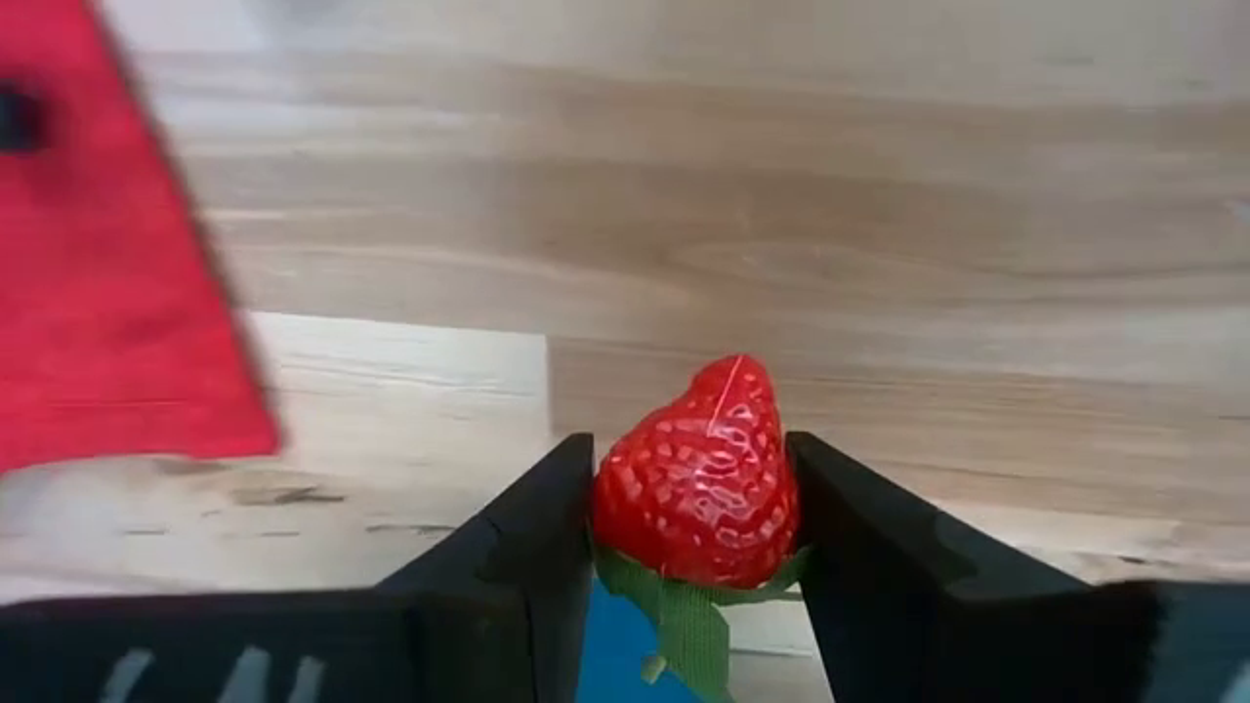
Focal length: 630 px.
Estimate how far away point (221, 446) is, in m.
0.16
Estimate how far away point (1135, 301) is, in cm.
11.9
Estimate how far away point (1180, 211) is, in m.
0.11
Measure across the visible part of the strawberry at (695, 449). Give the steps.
Physical size ≈ 3.1 cm
Edge pixels: (695, 375), (695, 582)
Size in the image = 582 − 375 = 207 px
